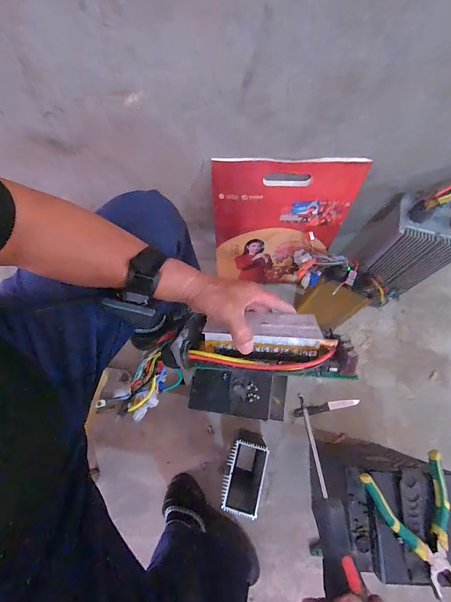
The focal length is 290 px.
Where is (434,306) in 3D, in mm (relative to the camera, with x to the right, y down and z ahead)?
(596, 15, 815)

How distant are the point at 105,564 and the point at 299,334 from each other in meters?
0.382

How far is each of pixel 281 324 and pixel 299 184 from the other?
0.294 meters

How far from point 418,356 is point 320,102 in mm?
699

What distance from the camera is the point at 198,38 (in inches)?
12.19

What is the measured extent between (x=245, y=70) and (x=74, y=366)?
463 mm

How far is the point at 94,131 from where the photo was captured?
1.452 feet

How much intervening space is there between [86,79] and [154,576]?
69.1cm

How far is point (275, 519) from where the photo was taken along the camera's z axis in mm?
686

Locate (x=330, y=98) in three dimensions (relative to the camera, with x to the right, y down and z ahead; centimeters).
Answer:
(14.4, -27.9, 39.4)

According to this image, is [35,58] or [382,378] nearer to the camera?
[35,58]

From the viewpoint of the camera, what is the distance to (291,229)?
62.6 cm

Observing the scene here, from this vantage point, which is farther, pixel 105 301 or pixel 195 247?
pixel 195 247

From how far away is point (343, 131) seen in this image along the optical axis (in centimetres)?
43.6

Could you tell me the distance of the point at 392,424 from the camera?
0.734 meters

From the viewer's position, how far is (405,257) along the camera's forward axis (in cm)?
57.4

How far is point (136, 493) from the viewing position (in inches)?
27.99

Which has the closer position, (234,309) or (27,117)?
(234,309)

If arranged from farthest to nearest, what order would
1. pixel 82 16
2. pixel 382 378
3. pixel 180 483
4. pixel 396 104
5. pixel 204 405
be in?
pixel 382 378 > pixel 180 483 > pixel 204 405 > pixel 396 104 > pixel 82 16

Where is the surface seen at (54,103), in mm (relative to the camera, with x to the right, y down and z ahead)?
(-232, -268, 388)

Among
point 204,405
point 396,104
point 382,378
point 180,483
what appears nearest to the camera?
point 396,104

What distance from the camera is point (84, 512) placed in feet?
1.270

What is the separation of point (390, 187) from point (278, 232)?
0.229 meters
